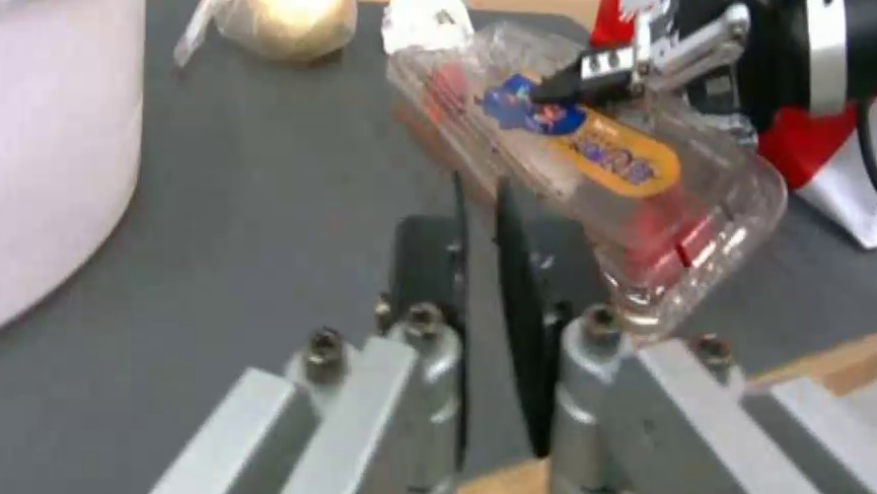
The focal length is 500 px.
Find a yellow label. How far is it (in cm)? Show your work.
Location: (612, 153)
Endpoints: (571, 134), (672, 184)
Span in the image = √((672 - 571)² + (184 - 134)²) = 113 px
Real span ≈ 5.5 cm
Depth = focal length · real span / span in the image = 500 · 5.5 / 113 = 24.3 cm
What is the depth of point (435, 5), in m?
0.425
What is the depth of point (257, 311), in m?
0.194
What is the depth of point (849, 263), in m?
0.303
